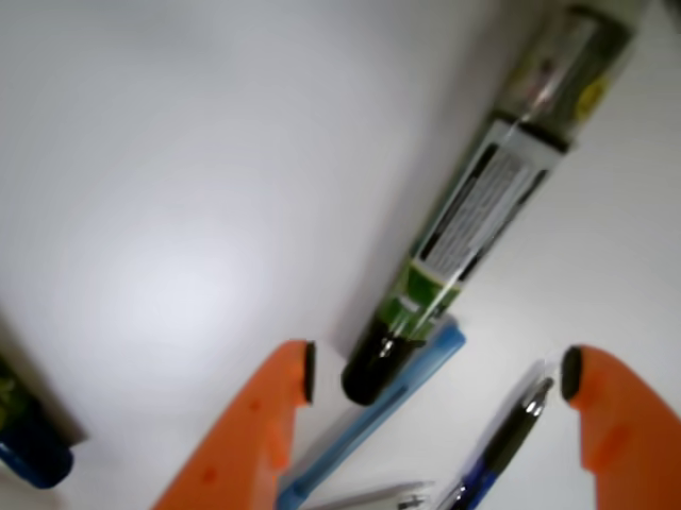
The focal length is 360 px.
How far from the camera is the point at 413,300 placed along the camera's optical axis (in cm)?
11.9

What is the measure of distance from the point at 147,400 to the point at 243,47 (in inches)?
5.30

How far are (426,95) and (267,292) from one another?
80mm

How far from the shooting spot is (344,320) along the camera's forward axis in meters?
0.133

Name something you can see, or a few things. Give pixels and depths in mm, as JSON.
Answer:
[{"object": "light blue pen", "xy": [372, 424], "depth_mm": 156}, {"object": "dark blue pen", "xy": [500, 446], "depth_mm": 164}]

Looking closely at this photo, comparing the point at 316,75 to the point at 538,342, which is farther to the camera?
the point at 538,342

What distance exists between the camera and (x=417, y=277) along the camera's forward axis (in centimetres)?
11.7

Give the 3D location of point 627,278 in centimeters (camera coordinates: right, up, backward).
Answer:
(10.0, -0.6, -13.2)

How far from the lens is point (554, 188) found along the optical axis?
0.113m

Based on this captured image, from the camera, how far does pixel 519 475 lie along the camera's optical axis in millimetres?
184

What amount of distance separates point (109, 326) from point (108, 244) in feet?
0.109

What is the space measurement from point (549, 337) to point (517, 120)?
89 millimetres

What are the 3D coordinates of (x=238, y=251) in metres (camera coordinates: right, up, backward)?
(-0.037, 0.003, -0.118)

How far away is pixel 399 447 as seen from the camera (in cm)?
16.9

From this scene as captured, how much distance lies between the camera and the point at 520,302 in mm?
134

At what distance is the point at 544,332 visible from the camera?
14.2 centimetres

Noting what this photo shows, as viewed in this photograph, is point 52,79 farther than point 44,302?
No
